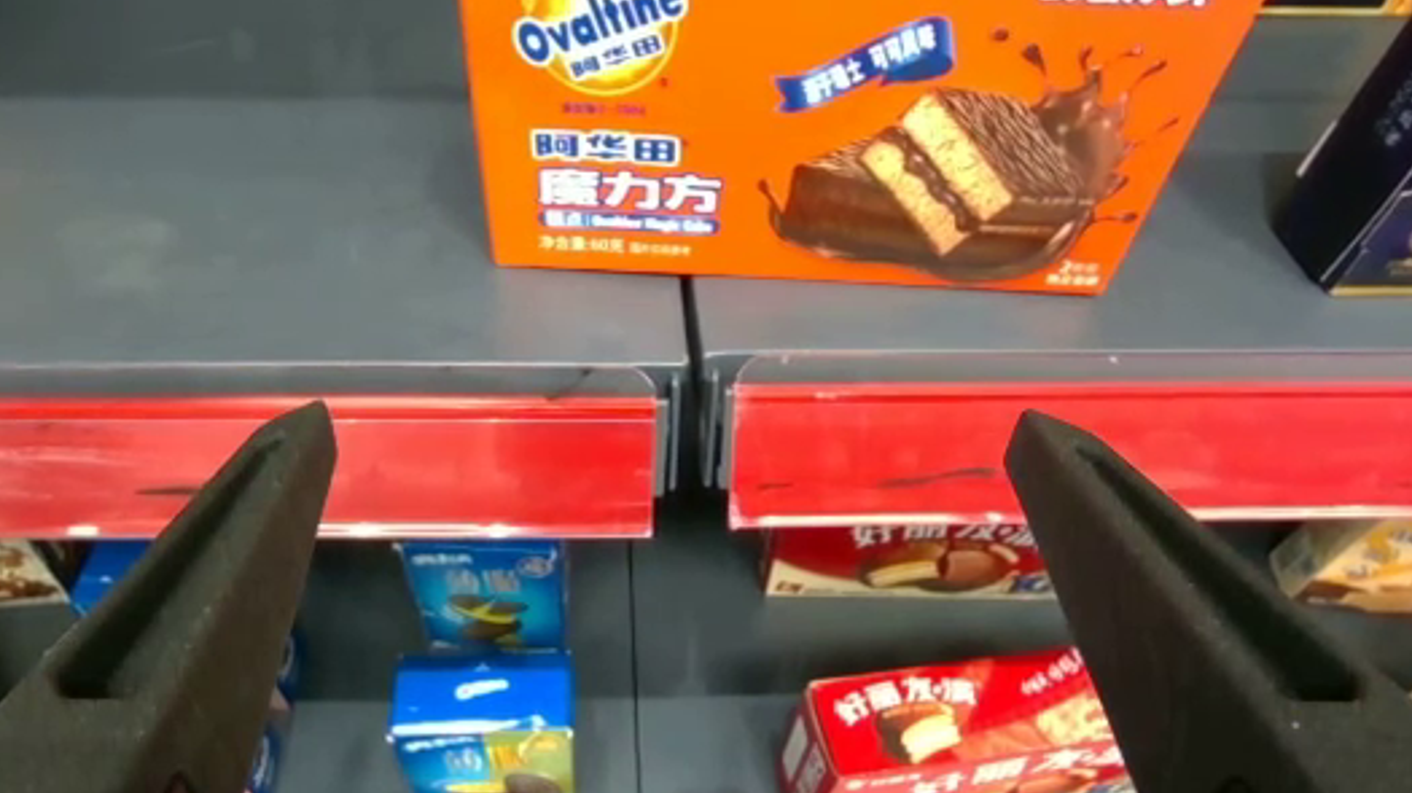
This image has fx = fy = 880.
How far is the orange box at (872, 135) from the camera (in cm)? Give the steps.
Physical span ≈ 16.9 cm
Edges: (480, 135), (1187, 135)
Span in the image = 1187 − 480 = 707 px
Distance = focal length × physical span ÷ span in the image = 880 × 16.9 ÷ 707 = 21.0 cm
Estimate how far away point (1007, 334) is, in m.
0.235
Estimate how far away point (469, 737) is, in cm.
47.2
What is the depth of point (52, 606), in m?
0.635
